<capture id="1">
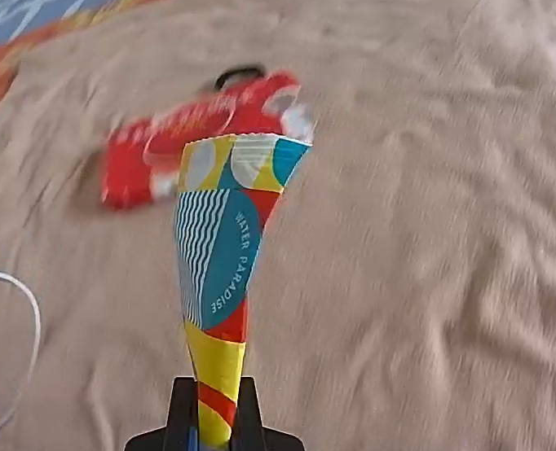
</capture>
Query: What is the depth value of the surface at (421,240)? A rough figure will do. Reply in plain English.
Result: The surface at (421,240) sits 28 cm from the camera.
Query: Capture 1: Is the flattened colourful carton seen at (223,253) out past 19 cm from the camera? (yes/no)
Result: no
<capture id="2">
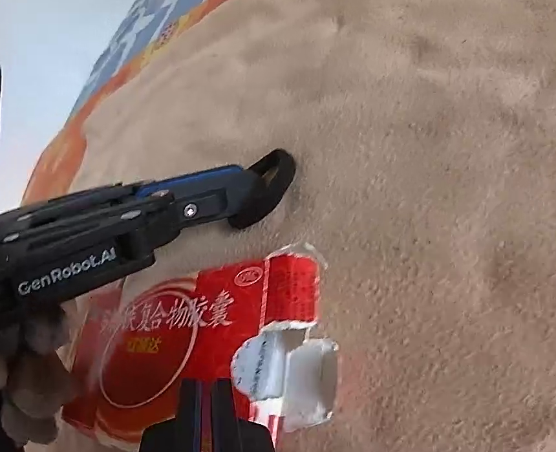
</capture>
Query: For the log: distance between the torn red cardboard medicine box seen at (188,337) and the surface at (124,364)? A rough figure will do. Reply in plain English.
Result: The segment joining the torn red cardboard medicine box seen at (188,337) and the surface at (124,364) has a length of 4 cm.
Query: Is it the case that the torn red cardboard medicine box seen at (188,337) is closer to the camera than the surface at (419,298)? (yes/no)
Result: no
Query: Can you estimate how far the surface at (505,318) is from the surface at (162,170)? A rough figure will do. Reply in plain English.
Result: Straight-line distance, the surface at (162,170) to the surface at (505,318): 22 cm.
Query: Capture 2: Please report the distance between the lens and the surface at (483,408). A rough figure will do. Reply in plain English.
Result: Judging by eye, the surface at (483,408) is 9 cm from the camera.
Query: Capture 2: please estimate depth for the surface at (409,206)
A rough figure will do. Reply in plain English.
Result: The distance between the lens and the surface at (409,206) is 13 cm.
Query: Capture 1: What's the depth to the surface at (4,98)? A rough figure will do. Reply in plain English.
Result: Judging by eye, the surface at (4,98) is 54 cm from the camera.
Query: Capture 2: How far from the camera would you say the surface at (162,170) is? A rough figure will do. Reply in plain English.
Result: The surface at (162,170) has a depth from the camera of 26 cm.
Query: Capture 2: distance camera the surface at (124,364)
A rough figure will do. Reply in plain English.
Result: Along the camera's viewing axis, the surface at (124,364) is 16 cm out.
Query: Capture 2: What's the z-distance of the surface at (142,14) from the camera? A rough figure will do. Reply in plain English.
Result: From the lens, the surface at (142,14) is about 79 cm away.
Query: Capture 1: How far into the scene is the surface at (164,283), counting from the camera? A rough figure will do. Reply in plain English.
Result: The camera's distance to the surface at (164,283) comes out to 30 cm.
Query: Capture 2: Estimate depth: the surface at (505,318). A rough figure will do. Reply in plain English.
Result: Measured from the camera, the surface at (505,318) is 10 cm away.
